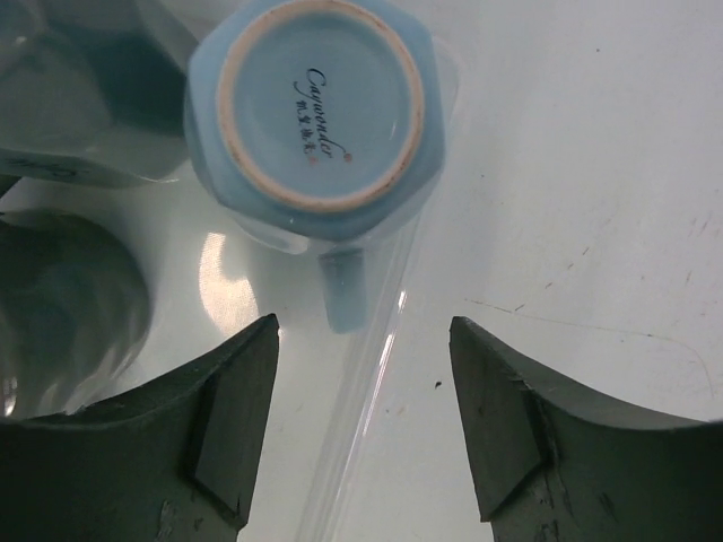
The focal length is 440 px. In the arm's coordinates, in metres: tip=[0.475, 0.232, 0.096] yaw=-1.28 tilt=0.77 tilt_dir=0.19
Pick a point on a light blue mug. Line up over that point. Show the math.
Light blue mug: pixel (314, 124)
Where the gripper would land: (350, 288)
Gap right in the picture ≈ -0.015 m
Gap up in the picture ≈ 0.058 m
Picture right, in the arm's axes = (cos(yaw), sin(yaw)) = (cos(-1.28), sin(-1.28)) = (0.287, -0.958)
Picture up, in the arm's axes = (-sin(yaw), cos(yaw)) = (0.958, 0.287)
Move = gap right × picture right + gap up × picture up = -0.015 × (0.287, -0.958) + 0.058 × (0.958, 0.287) = (0.051, 0.031) m
New position = tip + move = (0.475, 0.232) + (0.051, 0.031) = (0.526, 0.263) m
Distance to move = √(0.051² + 0.031²) = 0.060 m
Lined up before moving (within 0.02 m)? 0.060 ≥ 0.02, so no
